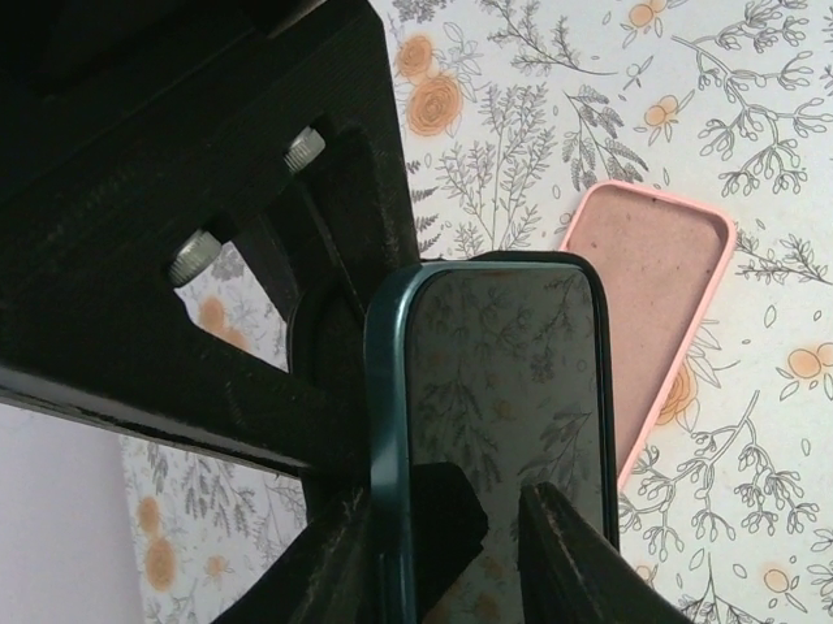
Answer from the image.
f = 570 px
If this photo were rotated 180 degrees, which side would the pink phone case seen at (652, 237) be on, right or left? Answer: Left
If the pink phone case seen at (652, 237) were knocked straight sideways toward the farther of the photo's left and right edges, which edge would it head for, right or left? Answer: Left
